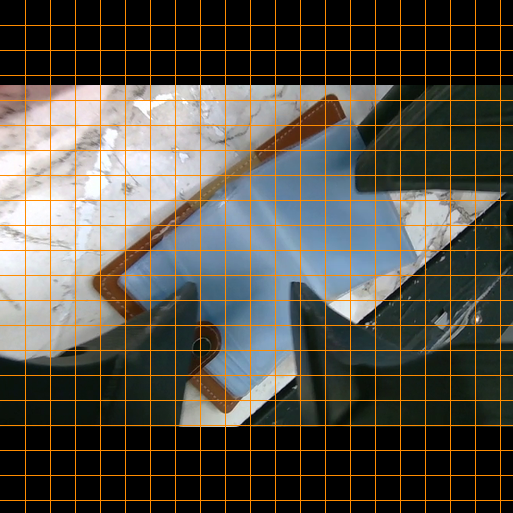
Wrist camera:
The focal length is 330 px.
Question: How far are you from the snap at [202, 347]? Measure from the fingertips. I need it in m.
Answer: 0.037 m

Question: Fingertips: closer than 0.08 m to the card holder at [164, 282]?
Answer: yes

